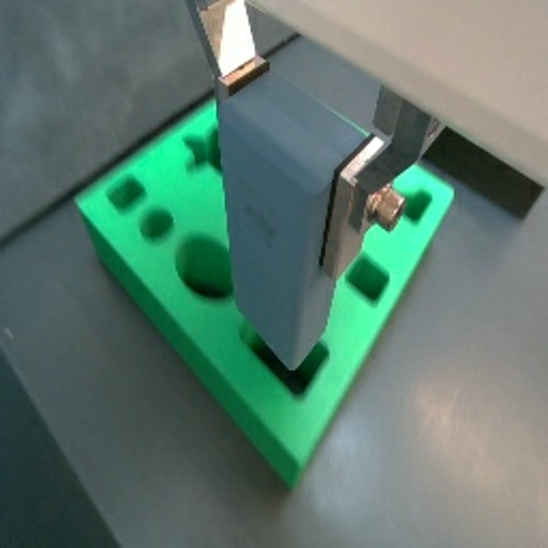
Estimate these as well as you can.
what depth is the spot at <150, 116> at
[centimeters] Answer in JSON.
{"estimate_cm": 39.2}
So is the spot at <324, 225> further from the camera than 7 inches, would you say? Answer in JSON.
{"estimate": false}
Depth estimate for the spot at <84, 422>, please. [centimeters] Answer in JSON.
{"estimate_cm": 23.8}
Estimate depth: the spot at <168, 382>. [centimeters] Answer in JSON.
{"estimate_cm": 25.5}
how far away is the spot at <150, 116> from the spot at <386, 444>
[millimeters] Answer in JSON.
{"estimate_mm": 356}
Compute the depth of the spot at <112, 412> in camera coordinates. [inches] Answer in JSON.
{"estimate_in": 9.5}
